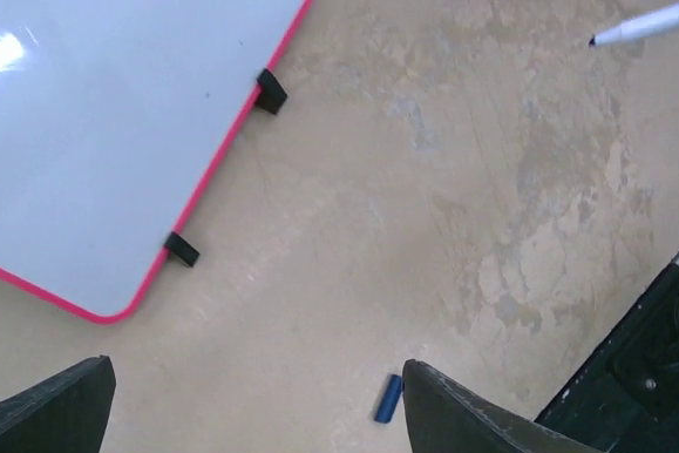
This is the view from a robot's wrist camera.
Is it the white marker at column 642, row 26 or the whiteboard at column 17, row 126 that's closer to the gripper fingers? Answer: The white marker is nearer.
